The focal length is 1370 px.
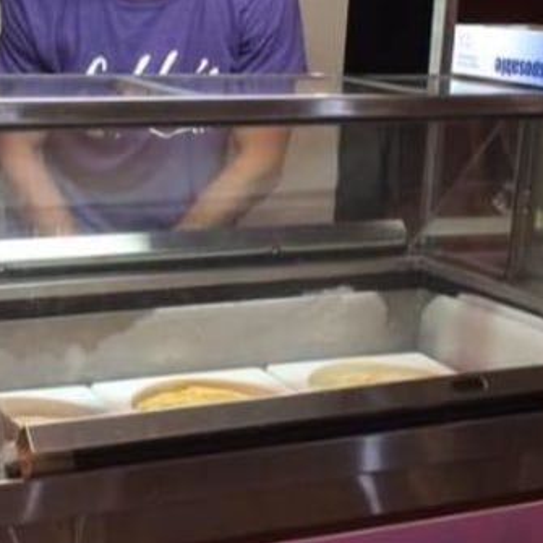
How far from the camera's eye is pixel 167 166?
1562 millimetres

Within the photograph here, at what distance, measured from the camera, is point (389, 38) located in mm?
2428

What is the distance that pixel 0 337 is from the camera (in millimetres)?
1504

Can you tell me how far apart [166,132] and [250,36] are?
2.12 feet

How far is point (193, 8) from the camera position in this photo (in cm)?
207

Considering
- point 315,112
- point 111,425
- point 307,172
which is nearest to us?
point 111,425

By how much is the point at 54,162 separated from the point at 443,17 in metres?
0.78

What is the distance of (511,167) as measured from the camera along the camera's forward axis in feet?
5.97

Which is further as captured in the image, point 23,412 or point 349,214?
point 349,214

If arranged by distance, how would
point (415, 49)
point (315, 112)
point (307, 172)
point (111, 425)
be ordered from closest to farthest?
point (111, 425) → point (315, 112) → point (307, 172) → point (415, 49)

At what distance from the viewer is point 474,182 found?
1835 millimetres

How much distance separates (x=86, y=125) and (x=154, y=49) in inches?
29.4

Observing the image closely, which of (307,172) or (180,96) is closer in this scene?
(180,96)

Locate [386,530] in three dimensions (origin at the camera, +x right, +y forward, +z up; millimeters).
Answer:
(116, 1408, -264)

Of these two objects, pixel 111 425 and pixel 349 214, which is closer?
pixel 111 425

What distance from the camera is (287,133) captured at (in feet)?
5.31

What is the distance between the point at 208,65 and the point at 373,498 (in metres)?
0.90

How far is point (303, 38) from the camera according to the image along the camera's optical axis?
2220 mm

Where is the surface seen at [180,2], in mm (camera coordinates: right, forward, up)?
(-137, 2056, 404)

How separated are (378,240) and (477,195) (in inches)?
5.6

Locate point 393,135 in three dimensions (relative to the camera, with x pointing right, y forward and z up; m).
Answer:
(0.16, 1.80, 0.18)

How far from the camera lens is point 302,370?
1.66 meters

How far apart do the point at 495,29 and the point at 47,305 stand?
2.53 ft
